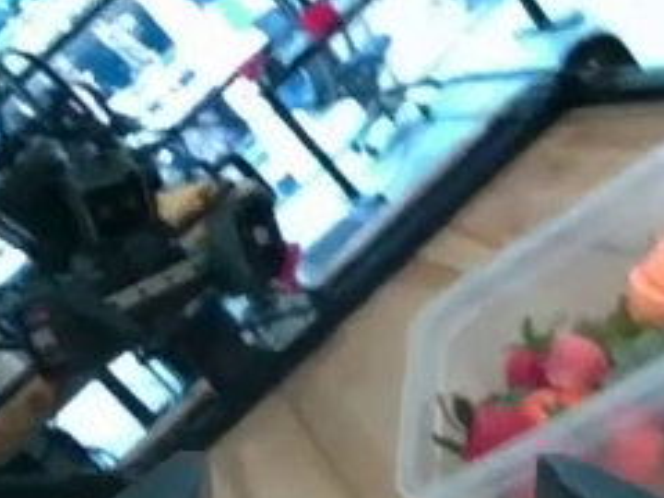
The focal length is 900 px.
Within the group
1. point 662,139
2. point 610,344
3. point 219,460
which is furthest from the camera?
point 219,460

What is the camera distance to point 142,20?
4.139 m

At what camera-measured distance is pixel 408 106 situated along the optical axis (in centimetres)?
424.0

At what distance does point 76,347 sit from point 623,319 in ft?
1.052

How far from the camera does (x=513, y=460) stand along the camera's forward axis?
0.316 metres

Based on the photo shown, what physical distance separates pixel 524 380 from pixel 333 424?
0.685ft

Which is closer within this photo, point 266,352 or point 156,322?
point 156,322

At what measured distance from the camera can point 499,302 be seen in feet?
1.520

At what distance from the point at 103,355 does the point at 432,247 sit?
321 mm

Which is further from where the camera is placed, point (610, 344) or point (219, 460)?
point (219, 460)

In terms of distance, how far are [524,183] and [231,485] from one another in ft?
1.088

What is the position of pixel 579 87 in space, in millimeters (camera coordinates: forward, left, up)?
(786, -209, 135)

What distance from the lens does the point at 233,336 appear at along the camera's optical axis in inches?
29.95

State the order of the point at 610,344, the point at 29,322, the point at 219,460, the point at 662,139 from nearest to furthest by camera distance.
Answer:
the point at 610,344, the point at 29,322, the point at 662,139, the point at 219,460

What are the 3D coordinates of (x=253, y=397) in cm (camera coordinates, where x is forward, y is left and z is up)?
(76.2, 6.8, -12.7)

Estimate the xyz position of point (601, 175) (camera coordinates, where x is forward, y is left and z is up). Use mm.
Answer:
(645, -189, 50)

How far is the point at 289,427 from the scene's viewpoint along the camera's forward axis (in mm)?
670

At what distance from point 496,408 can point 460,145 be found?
504 millimetres

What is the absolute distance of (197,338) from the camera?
0.748 meters

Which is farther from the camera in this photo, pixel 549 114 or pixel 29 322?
pixel 549 114

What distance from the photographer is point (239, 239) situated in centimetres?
60.0

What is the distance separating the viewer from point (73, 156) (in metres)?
0.596

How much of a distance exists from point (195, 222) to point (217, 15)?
3738 mm
